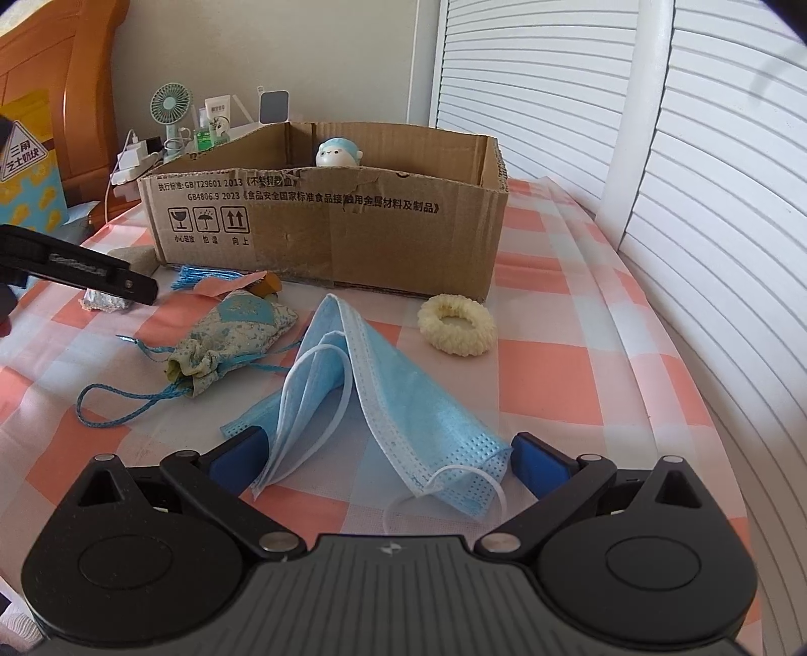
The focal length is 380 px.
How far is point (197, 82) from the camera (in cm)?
71.3
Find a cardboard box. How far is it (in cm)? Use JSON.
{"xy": [410, 222], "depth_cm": 20.1}
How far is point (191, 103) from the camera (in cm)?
63.8
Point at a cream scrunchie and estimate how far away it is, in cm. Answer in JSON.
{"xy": [455, 340], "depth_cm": 19.6}
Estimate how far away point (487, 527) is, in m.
0.126
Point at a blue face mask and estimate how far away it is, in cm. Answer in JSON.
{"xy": [438, 447], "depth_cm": 11.7}
